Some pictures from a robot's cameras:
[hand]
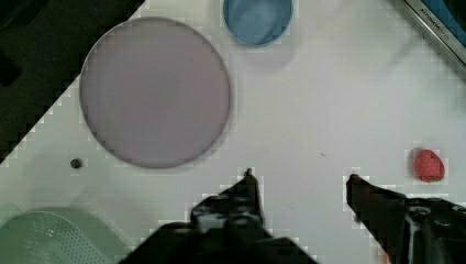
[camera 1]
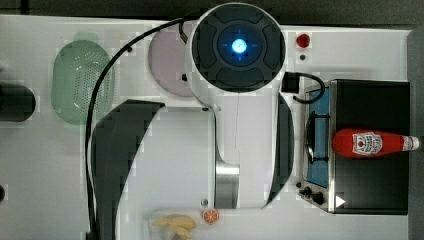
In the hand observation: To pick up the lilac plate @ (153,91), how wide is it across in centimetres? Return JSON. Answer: {"value_cm": 22.5}
